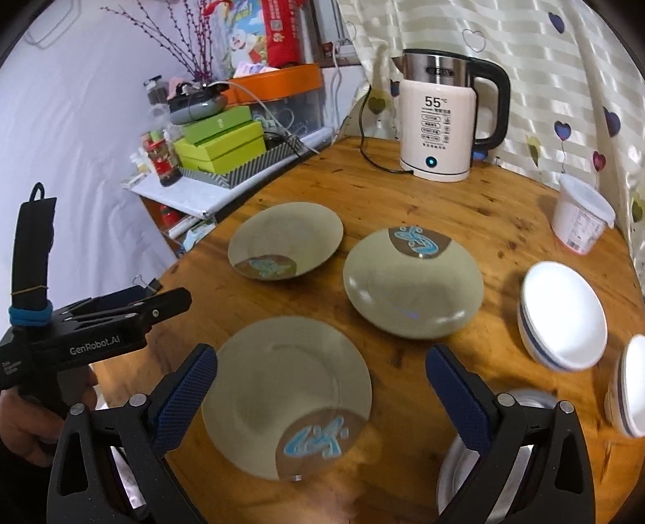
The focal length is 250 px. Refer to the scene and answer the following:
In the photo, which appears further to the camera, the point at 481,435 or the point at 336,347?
the point at 336,347

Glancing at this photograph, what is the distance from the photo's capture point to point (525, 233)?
11.39 inches

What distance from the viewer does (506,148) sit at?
40.5cm

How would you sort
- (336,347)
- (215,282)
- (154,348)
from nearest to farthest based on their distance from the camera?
(336,347) → (154,348) → (215,282)

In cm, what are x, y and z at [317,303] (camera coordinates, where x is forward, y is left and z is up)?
(26.2, 0.5, -4.3)

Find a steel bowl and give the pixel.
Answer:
[460, 479]

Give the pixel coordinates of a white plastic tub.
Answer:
[579, 220]

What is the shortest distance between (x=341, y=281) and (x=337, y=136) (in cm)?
44.4

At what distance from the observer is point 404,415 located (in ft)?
0.56

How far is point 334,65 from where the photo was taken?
0.56 metres

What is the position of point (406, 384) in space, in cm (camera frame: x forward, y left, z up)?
(18.8, -7.2, -10.3)

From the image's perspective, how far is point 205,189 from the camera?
0.52 metres

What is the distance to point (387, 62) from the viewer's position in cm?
43.4

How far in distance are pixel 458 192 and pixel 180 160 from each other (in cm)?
70.5

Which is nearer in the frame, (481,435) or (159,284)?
(481,435)

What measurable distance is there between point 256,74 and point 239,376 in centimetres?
64.7

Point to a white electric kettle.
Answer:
(439, 129)

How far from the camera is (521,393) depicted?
125 mm

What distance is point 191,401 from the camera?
0.07m

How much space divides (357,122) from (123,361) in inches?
26.50
